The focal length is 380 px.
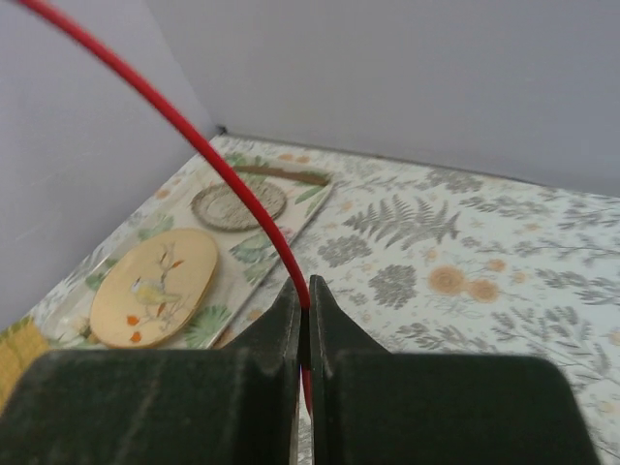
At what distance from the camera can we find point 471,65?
17.85 inches

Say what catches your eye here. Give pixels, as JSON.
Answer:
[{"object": "round speckled disc", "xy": [237, 205]}, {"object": "cable", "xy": [194, 137]}]

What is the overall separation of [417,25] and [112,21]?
0.546m

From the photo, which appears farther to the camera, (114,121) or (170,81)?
(170,81)

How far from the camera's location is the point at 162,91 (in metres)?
0.778

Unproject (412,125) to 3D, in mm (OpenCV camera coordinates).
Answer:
(152, -166, 568)

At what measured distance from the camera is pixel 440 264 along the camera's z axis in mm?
453

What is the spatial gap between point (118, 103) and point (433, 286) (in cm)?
65.7

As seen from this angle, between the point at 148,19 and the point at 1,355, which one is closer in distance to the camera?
the point at 1,355

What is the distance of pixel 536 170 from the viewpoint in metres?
0.498

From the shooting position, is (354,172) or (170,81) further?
(170,81)

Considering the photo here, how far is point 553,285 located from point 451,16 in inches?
12.45

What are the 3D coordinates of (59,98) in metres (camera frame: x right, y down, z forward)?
(-0.428, -0.236, 0.642)

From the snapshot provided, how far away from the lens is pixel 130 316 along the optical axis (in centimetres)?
53.1

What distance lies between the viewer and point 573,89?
409mm

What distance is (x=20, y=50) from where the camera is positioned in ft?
1.928

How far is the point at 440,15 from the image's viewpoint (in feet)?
1.418

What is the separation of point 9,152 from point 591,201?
840mm
